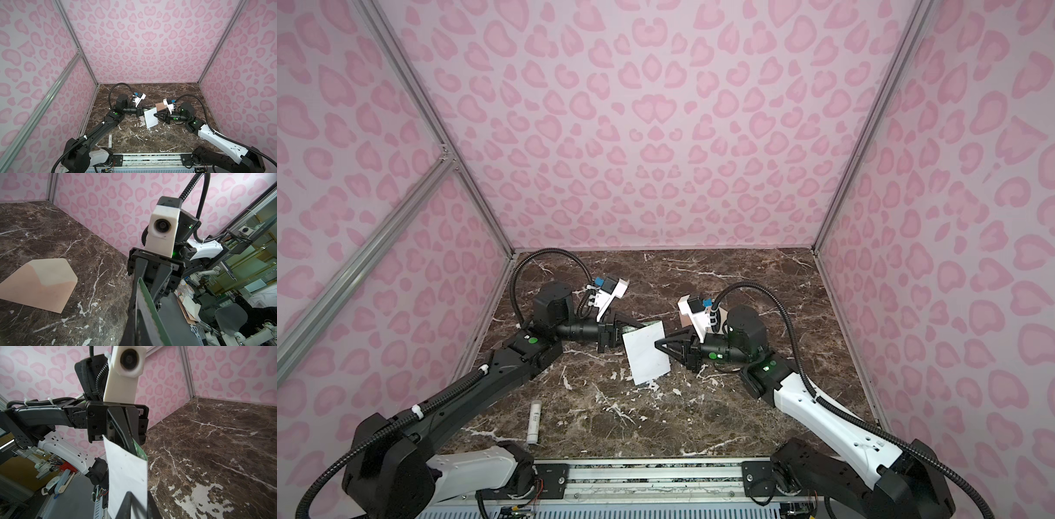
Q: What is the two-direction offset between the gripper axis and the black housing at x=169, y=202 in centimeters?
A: Right: 4.5 centimetres; up: 9.3 centimetres.
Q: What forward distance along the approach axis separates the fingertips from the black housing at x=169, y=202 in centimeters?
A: Approx. 7.7 centimetres.
